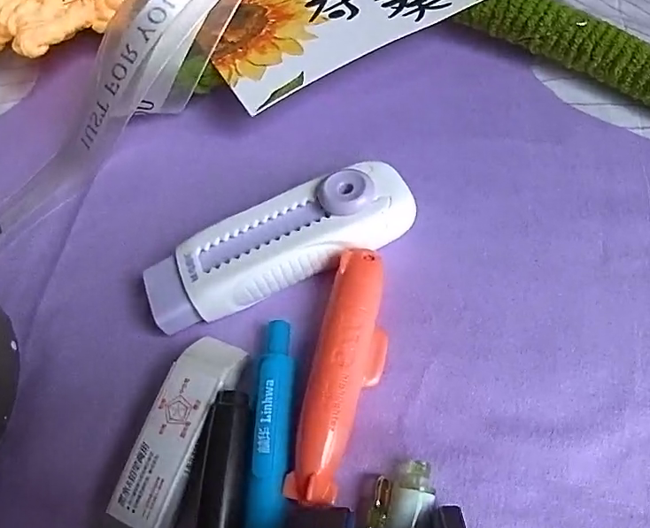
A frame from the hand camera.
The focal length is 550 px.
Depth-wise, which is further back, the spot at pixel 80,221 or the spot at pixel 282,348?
spot at pixel 80,221
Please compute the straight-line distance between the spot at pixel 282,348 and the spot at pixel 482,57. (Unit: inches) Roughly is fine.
5
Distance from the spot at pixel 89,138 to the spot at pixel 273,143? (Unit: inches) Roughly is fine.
3
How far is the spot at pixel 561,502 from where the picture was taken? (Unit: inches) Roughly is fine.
4
